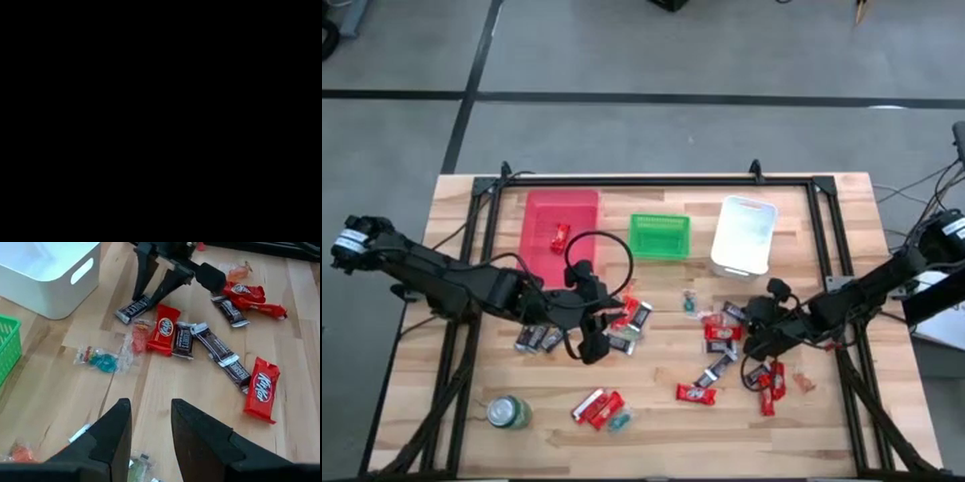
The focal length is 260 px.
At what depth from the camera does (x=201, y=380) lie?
35.7 centimetres

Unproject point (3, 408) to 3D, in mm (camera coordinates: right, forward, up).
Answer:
(-192, 293, -57)

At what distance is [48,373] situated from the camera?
1.080 feet

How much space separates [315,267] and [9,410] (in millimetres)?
605

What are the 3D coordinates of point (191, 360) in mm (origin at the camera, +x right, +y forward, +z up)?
(44, 373, 2)

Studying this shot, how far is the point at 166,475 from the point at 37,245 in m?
0.447

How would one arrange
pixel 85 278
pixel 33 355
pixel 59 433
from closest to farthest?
pixel 59 433 < pixel 33 355 < pixel 85 278

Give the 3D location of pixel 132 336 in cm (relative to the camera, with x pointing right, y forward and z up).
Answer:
(-4.2, 38.3, 3.7)

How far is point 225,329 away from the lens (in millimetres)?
418

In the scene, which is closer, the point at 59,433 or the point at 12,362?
the point at 59,433

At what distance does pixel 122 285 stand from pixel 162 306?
0.091 m

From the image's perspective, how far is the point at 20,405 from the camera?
0.979 feet

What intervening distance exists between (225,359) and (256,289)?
162 millimetres

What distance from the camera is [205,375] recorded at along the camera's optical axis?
1.187 ft

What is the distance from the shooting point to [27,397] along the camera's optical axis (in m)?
0.306

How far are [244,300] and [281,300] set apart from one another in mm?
81

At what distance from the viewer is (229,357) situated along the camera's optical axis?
0.375 metres

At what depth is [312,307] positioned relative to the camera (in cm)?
47.7

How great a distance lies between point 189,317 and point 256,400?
0.165 metres

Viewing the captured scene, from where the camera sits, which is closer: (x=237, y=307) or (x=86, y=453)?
(x=86, y=453)

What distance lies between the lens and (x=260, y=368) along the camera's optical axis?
35.9 centimetres

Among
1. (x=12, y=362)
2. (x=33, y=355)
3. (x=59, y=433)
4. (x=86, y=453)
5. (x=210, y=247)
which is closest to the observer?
(x=86, y=453)
